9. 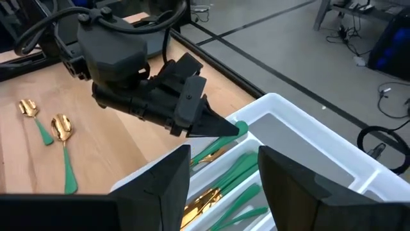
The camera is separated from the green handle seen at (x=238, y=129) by 316 mm.
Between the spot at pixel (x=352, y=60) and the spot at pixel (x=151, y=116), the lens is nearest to the spot at pixel (x=151, y=116).
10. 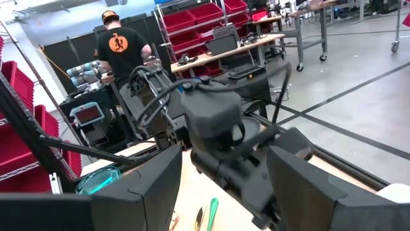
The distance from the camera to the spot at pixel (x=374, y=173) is 1445 mm.
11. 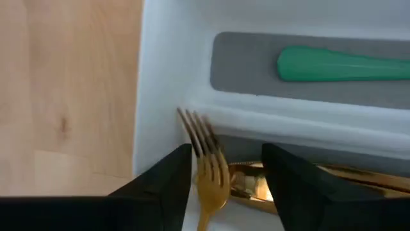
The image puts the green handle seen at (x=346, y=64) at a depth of 100 mm.
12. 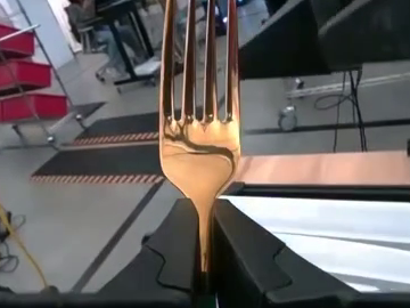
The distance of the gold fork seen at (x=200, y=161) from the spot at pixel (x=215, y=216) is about 21 mm.
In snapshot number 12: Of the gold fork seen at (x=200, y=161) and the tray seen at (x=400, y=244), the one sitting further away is the tray.
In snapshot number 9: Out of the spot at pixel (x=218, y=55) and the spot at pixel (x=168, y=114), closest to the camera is the spot at pixel (x=168, y=114).
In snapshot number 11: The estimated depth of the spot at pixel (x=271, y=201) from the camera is 108 mm.
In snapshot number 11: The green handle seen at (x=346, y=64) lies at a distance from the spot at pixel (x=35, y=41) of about 186 mm.
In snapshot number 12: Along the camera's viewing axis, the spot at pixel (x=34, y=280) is 1937 mm out.
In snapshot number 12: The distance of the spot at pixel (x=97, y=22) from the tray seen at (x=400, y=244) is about 3965 mm.
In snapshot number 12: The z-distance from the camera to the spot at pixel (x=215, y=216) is 94 mm.
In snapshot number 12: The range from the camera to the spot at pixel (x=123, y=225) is 2097 mm.
